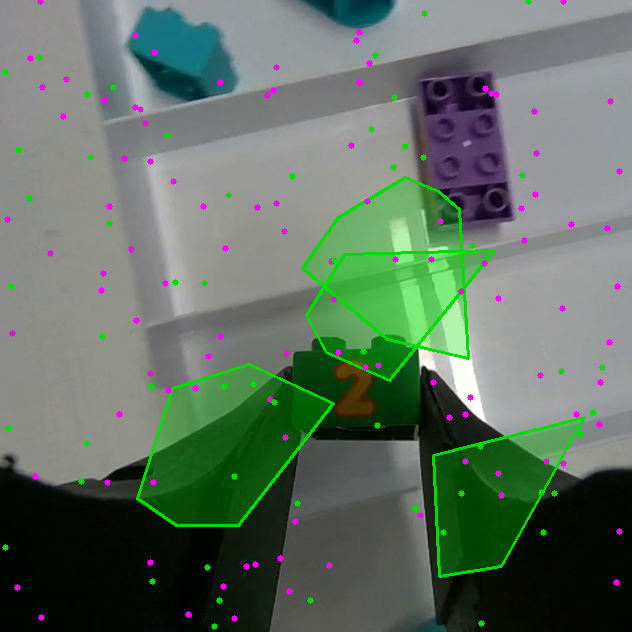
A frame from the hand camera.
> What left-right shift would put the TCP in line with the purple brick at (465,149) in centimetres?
Right by 3.9 cm
